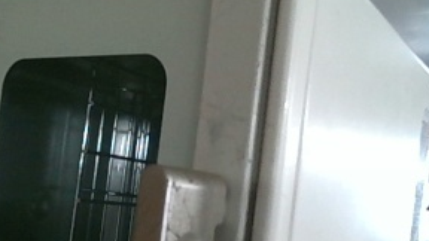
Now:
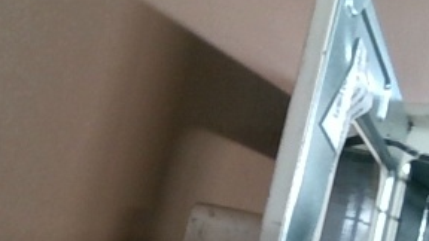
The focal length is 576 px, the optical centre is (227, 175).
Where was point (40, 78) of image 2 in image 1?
out of view
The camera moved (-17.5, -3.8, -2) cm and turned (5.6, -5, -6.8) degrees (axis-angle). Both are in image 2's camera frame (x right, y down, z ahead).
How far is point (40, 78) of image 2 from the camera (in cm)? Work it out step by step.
Match in image 1: out of view, so can't triangulate
Estimated depth ≈ 16.9 cm
